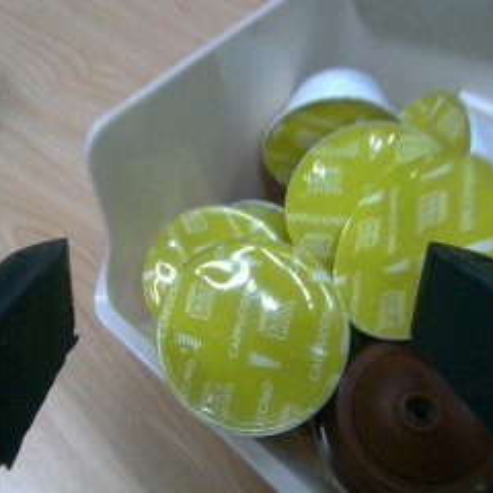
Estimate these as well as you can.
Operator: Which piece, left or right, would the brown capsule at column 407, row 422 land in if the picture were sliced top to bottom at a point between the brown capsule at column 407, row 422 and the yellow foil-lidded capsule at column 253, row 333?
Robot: Right
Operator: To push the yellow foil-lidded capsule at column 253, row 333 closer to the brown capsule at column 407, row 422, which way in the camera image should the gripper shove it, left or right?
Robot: Right
